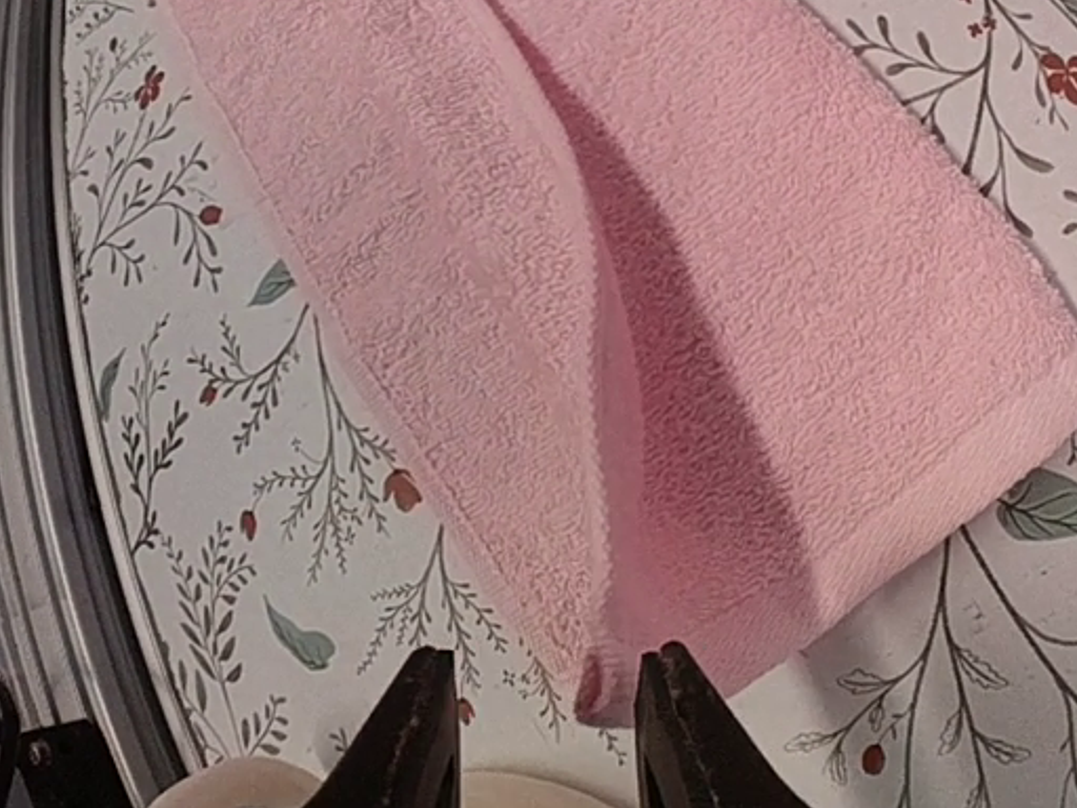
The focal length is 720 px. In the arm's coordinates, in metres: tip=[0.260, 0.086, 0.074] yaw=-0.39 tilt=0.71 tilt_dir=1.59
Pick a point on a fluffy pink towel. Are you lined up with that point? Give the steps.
Fluffy pink towel: pixel (695, 335)
Where the gripper would land if lowered vertically: (619, 608)
Offset right in the image ~ 0.015 m
Offset up in the image ~ 0.058 m
Image right, in the arm's axes = (cos(yaw), sin(yaw)) = (cos(-0.39), sin(-0.39)) = (0.925, -0.380)
Image up, in the arm's axes = (-sin(yaw), cos(yaw)) = (0.380, 0.925)
Move = offset right * image right + offset up * image up = 0.015 * (0.925, -0.380) + 0.058 * (0.380, 0.925) = (0.036, 0.048) m
Goal = tip + move = (0.260, 0.086) + (0.036, 0.048) = (0.296, 0.134) m
Distance to move = sqrt(0.036**2 + 0.048**2) = 0.060 m
Lined up (within 0.02 m)? 0.060 >= 0.02, so no
